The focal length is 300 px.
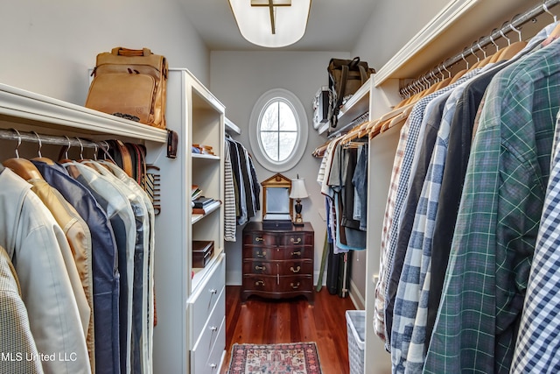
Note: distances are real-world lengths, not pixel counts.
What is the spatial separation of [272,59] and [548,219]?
3.31 metres

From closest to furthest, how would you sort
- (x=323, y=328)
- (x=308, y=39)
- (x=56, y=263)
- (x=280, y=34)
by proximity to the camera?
(x=56, y=263)
(x=280, y=34)
(x=323, y=328)
(x=308, y=39)

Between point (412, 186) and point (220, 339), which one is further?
point (220, 339)

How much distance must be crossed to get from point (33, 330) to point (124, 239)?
0.85 ft

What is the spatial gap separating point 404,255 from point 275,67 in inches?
121

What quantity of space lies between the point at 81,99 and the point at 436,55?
4.73 feet

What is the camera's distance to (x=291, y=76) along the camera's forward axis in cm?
332

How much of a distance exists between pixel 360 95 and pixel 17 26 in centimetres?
141

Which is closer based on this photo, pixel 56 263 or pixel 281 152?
pixel 56 263

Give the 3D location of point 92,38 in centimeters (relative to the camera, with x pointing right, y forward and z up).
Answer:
(-86, 137, 68)

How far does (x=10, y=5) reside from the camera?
97 centimetres

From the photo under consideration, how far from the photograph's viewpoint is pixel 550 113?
0.44 meters

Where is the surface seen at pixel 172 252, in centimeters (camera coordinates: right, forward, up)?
(-47, 130, -29)

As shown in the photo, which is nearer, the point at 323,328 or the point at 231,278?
the point at 323,328

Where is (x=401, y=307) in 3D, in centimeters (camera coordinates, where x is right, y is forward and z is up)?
(24, 60, -24)

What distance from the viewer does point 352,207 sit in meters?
1.71

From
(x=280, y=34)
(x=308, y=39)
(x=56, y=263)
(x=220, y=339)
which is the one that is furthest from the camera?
(x=308, y=39)

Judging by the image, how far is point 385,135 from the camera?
1310 mm

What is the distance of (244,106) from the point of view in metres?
3.35

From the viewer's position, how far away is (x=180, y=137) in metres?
1.30

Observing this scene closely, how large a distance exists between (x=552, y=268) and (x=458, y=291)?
13 centimetres

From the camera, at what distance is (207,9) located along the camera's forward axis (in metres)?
2.45

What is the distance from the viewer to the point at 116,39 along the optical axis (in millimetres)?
1550
